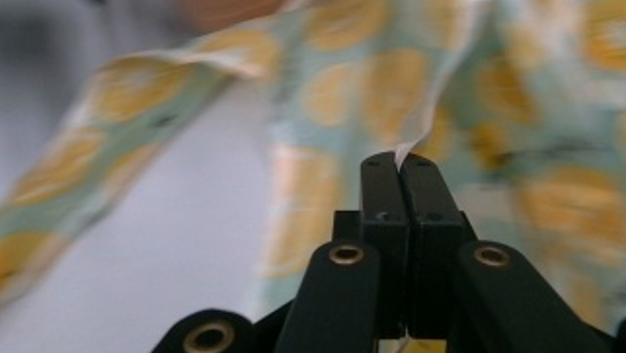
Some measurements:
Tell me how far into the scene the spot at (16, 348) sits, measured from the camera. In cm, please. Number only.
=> 17.0
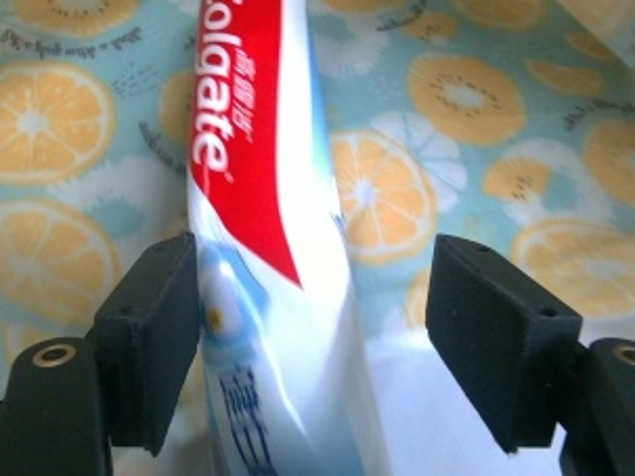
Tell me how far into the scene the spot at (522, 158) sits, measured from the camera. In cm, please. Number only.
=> 18.0
